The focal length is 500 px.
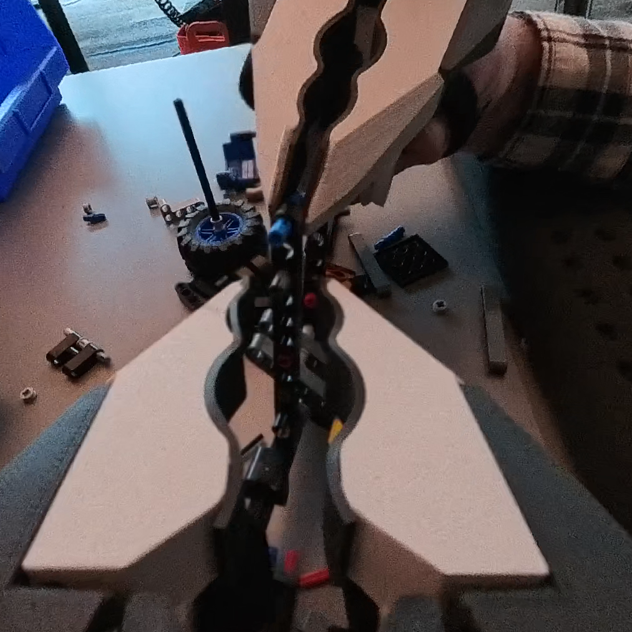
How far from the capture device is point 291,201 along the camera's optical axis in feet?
0.472

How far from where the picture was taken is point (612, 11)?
7.185 feet

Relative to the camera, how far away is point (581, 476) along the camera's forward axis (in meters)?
0.201

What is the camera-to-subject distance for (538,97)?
0.249 metres

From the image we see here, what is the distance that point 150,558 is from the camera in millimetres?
62

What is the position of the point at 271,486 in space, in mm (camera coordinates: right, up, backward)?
(-15, -54, -155)

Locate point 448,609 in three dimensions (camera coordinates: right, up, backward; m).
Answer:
(0.016, -0.036, -0.061)

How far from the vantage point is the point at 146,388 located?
0.091 m

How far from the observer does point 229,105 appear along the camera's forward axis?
47.4 centimetres

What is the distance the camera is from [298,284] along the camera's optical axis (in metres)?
0.137

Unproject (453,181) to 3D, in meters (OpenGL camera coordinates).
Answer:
(0.091, 0.089, -0.349)

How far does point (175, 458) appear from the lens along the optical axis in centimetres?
7.7
